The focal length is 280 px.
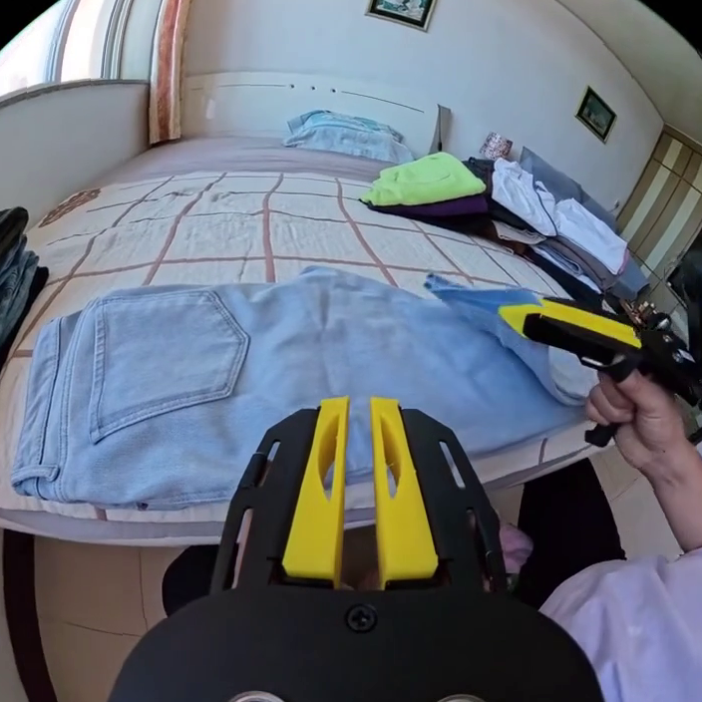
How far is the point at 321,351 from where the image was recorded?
317mm

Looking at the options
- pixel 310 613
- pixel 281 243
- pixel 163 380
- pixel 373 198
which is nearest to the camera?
pixel 310 613

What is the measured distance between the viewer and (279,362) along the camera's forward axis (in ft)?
0.963

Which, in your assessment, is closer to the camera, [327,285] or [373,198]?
[327,285]

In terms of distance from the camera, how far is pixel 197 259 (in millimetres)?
461

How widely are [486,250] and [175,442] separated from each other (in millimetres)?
952

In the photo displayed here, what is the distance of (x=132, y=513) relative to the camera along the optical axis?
210 mm

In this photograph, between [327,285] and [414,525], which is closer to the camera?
[414,525]

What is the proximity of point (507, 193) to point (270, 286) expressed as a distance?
3.012 ft

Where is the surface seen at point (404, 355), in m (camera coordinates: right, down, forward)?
(0.064, 0.004, 0.335)

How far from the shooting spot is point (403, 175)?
0.927 metres

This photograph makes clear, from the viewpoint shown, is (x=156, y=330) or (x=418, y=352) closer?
(x=156, y=330)

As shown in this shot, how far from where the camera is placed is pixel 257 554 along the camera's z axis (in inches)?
2.16

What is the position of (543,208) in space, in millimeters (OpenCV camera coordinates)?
(682, -547, 818)

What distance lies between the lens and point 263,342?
0.995 ft

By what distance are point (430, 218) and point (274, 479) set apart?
3.097 ft

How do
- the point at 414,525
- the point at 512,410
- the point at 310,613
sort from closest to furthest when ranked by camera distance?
the point at 310,613, the point at 414,525, the point at 512,410

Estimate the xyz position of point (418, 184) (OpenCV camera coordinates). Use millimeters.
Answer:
(211, -543, 822)

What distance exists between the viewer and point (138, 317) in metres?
0.271

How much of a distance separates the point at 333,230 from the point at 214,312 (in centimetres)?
42.0

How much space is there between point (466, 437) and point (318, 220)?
0.595 m

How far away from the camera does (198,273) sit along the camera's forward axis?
426 millimetres

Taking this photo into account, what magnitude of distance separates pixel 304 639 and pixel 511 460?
1.417 ft
